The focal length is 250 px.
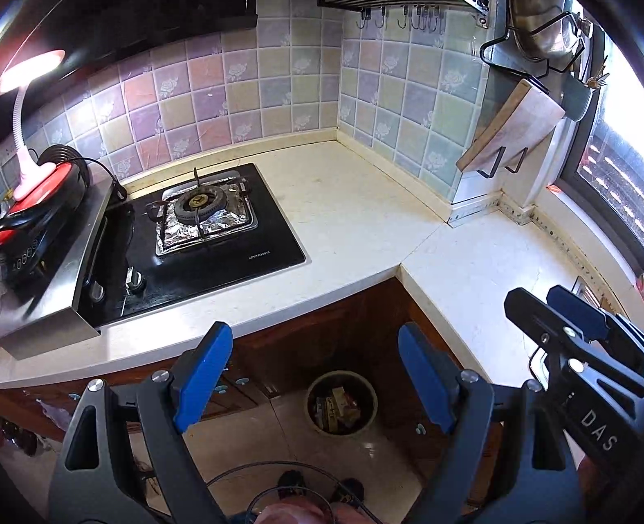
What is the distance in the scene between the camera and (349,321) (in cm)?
62.2

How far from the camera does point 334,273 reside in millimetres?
463

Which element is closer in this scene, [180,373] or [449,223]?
[180,373]

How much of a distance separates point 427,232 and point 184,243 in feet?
1.774

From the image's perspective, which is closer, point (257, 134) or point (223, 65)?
point (223, 65)

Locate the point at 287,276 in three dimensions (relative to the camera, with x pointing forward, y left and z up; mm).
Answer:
(452, 62, -27)

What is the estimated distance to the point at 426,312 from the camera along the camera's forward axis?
17.43 inches

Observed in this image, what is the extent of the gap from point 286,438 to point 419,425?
0.567 metres

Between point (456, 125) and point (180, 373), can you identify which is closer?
point (180, 373)

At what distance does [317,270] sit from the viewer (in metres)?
0.466

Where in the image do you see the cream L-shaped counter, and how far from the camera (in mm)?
[364, 209], 587 mm

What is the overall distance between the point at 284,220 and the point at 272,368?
39.9 cm

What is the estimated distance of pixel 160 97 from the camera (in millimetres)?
515

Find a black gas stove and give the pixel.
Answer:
(204, 209)

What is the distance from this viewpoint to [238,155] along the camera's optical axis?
755mm

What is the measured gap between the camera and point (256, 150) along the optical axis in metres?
0.768

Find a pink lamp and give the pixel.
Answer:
(32,175)

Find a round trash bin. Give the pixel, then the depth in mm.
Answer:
(373, 397), 785 mm

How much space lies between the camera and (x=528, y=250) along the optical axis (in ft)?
1.737

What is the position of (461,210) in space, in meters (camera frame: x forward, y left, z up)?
(0.568, -0.357, 0.130)

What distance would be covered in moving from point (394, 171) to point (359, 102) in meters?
0.268
